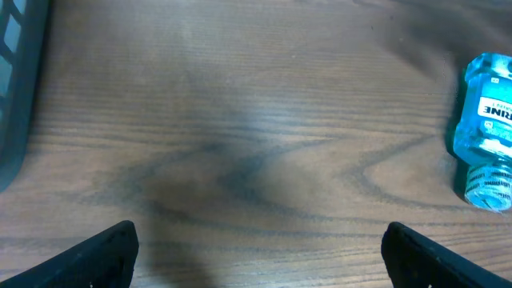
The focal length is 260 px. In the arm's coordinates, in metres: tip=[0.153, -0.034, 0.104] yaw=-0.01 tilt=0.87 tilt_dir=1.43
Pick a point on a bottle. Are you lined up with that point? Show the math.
Bottle: pixel (488, 127)
Spot straight below the gripper: (233, 245)
Error right in the picture ~ 0.229 m
Error up in the picture ~ 0.102 m
Picture right, in the arm's axes = (cos(yaw), sin(yaw)) = (cos(-0.01), sin(-0.01)) = (1.000, -0.010)
Picture up, in the arm's axes = (-sin(yaw), cos(yaw)) = (0.010, 1.000)
Move = error right * picture right + error up * picture up = 0.229 * (1.000, -0.010) + 0.102 * (0.010, 1.000) = (0.230, 0.100) m
Target = tip + move = (0.153, -0.034) + (0.230, 0.100) = (0.383, 0.066) m
Length of the move = sqrt(0.230**2 + 0.100**2) = 0.251 m
Lined up (within 0.02 m)? 0.251 >= 0.02, so no
